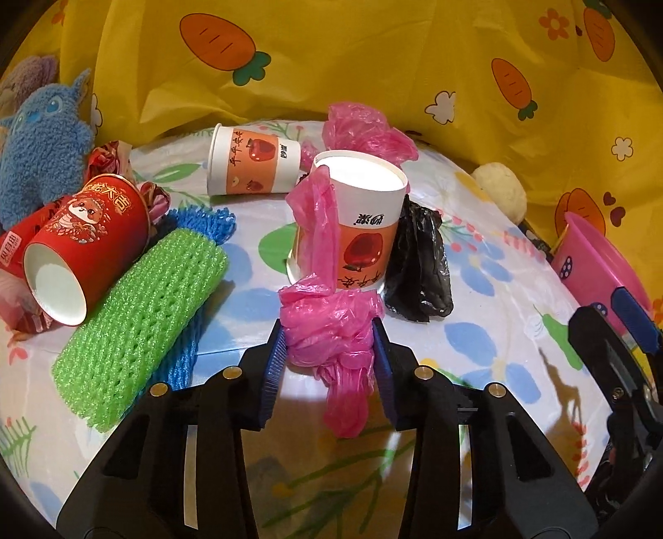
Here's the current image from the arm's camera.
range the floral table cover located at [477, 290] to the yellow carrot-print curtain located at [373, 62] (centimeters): 31.2
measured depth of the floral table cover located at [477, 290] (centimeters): 19.4
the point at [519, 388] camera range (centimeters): 13.1
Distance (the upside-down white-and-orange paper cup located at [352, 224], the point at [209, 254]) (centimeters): 7.7
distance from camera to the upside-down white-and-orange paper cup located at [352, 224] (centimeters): 12.3
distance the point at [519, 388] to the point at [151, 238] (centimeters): 31.0
